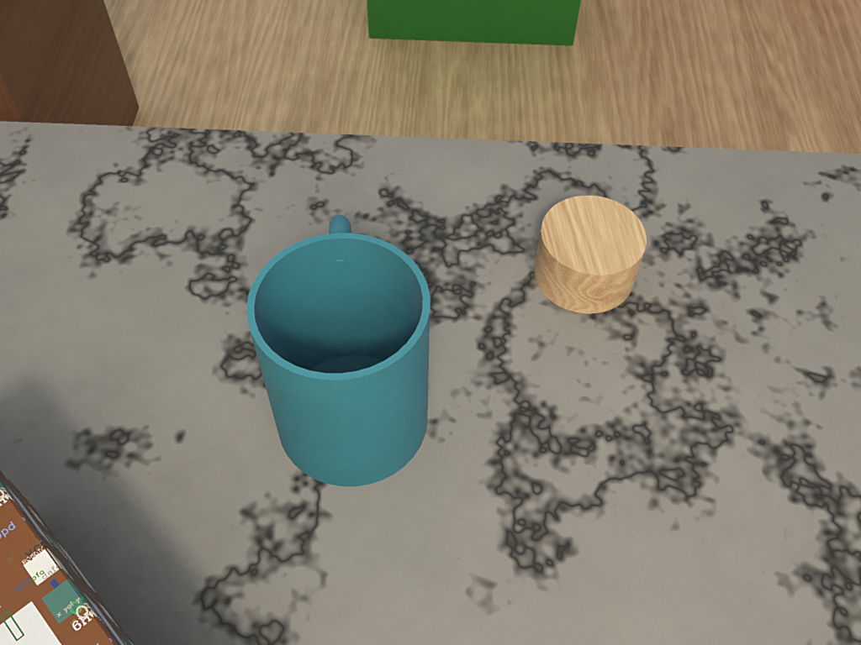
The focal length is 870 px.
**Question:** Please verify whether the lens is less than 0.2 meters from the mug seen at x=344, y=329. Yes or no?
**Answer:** no

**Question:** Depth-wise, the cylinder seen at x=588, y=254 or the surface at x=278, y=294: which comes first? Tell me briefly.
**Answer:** Should be the surface at x=278, y=294.

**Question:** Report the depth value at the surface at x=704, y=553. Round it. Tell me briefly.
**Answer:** Depth: 0.40 meters.

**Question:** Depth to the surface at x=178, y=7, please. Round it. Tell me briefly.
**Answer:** Roughly 1.78 meters from the viewpoint.

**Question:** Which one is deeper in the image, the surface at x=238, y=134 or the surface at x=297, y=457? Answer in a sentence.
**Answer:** My answer is the surface at x=238, y=134.

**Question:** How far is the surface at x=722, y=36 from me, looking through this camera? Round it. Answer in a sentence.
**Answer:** That's 1.75 meters.

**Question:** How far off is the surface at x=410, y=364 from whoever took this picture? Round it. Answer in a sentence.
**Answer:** The camera is 0.35 meters from the surface at x=410, y=364.

